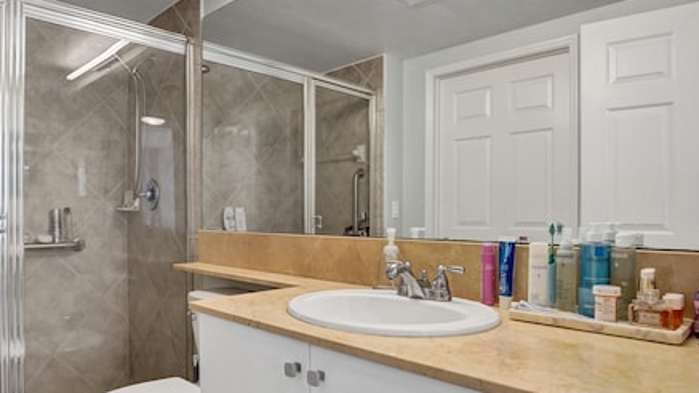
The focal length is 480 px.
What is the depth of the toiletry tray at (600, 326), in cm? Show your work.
Edges: (508, 315), (691, 332)
Real size: about 37.2 cm
Size in the image = sqrt((691 - 508)^2 + (332 - 315)^2) = 184 px
Distance = focal length * real size / size in the image = 480 * 37.2 / 184 = 97.0 cm
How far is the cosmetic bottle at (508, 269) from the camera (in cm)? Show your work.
Edges: (507, 239), (505, 308)
Real size: about 17.7 cm
Size in the image = sqrt((507 - 505)^2 + (308 - 239)^2) = 69 px
Distance = focal length * real size / size in the image = 480 * 17.7 / 69 = 123.1 cm
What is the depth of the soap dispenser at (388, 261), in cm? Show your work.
Edges: (395, 227), (384, 288)
Real size: about 19.3 cm
Size in the image = sqrt((395 - 384)^2 + (288 - 227)^2) = 62 px
Distance = focal length * real size / size in the image = 480 * 19.3 / 62 = 149.4 cm
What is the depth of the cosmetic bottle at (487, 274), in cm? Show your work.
Edges: (488, 242), (488, 305)
Real size: about 16.5 cm
Size in the image = 305 - 242 = 63 px
Distance = focal length * real size / size in the image = 480 * 16.5 / 63 = 125.7 cm
